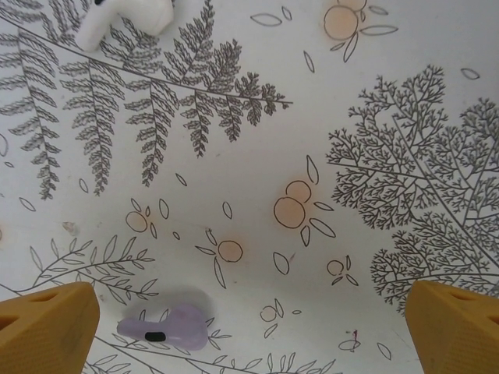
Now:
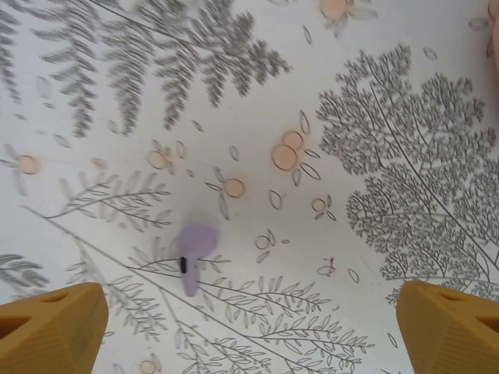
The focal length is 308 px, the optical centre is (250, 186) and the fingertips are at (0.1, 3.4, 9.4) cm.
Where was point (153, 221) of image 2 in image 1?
[136, 292]
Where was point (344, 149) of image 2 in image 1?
[364, 200]
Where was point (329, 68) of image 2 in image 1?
[339, 100]
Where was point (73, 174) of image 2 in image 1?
[43, 241]
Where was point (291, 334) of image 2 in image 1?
out of view
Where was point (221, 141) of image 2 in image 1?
[211, 196]
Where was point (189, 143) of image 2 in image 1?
[172, 201]
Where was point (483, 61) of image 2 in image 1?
out of view
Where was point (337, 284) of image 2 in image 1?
[365, 361]
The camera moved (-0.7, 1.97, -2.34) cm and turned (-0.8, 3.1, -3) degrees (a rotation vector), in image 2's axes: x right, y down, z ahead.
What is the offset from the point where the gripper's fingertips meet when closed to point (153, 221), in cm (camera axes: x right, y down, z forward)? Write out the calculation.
In image 1: (136, 292)
Lens distortion: small
Without the rotation = (136, 292) rotated by (0.8, -3.1, 3) degrees = (112, 283)
Disparity in y = 283 - 221 = 62 px
Pixels from centre = 283 - 186 = 97 px
Depth = (focal length · move down - pixels from centre · move ahead) / disparity = (308 · 1.97 - 97 · (-2.34)) / 62 = (606.76 - (-226.98)) / 62 = 833.74 / 62 = 13.4 cm
Right of the camera = (x - centre x) · depth / focal length = (153 - 250) · 13.4 / 308 = -4.2 cm
Down from the camera = (y - centre y) · depth / focal length = (221 - 186) · 13.4 / 308 = 1.5 cm
From the fingertips = (right, down, depth) - fingertips = (-4.2, 1.5, 13.4) - (0.1, 3.4, 9.4) = (-4.3, -1.9, 4.0) cm
Would closing now pinch that exact spot? no
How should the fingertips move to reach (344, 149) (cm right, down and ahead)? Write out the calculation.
In image 1: (364, 200)
Lens distortion: small
Without the rotation = (364, 200) rotated by (0.8, -3.1, 3) degrees = (345, 201)
Disparity in y = 201 - 149 = 52 px
Pixels from centre = 201 - 186 = 15 px
Depth = (focal length · move down - pixels from centre · move ahead) / disparity = (308 · 1.97 - 15 · (-2.34)) / 52 = (606.76 - (-35.1)) / 52 = 641.86 / 52 = 12.3 cm
Right of the camera = (x - centre x) · depth / focal length = (344 - 250) · 12.3 / 308 = 3.8 cm
Down from the camera = (y - centre y) · depth / focal length = (149 - 186) · 12.3 / 308 = -1.5 cm
From the fingertips = (right, down, depth) - fingertips = (3.8, -1.5, 12.3) - (0.1, 3.4, 9.4) = (3.7, -4.9, 2.9) cm
Would closing now pinch that exact spot? no
